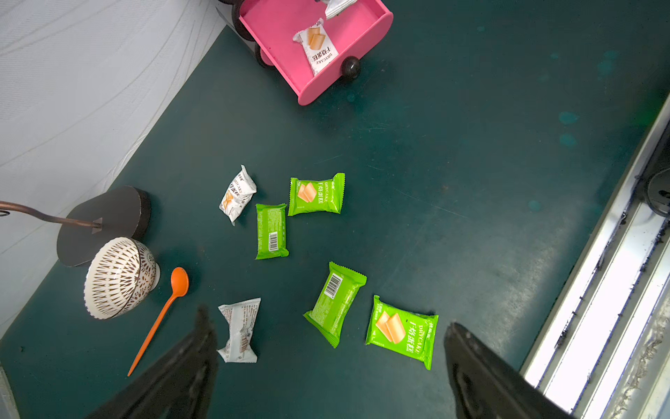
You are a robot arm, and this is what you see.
If the gripper were to line up with the green packet at (345, 280), would it shift left or right? right
If the gripper were to line up with the white packet at (240, 313), would it shift left or right? left
If the gripper were to line up with the orange spoon at (180, 278), would it shift left or right? left
How far forward along the gripper's axis does the green packet at (345, 280) sit relative to the gripper's fingertips, in centimeters? A rough figure will do. Don't use digits. sixteen centimetres
